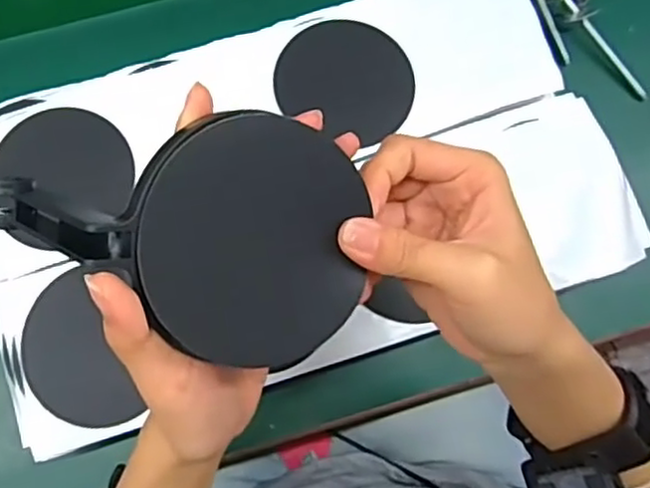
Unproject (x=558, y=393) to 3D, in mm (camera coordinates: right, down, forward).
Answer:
(101, 63, 330)

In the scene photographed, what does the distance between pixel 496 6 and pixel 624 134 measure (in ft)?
0.48

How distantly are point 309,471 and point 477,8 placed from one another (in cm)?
37.5

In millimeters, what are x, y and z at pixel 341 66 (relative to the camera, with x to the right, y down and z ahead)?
(9, -126, 453)

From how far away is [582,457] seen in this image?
1.166 ft

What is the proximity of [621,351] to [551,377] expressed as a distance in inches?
30.58

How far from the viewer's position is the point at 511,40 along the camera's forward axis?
0.48m

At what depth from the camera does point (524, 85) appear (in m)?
0.49

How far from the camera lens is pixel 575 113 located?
46.3cm

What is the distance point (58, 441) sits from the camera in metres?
0.40

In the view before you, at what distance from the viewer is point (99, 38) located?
1.697 feet

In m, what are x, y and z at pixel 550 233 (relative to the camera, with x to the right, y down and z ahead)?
(0.141, -0.012, 0.456)

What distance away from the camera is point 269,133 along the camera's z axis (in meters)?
0.26

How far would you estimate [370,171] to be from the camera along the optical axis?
0.28 meters

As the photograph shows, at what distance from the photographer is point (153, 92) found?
0.43 metres

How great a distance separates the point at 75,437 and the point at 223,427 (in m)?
0.16

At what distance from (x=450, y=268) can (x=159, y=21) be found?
370 mm
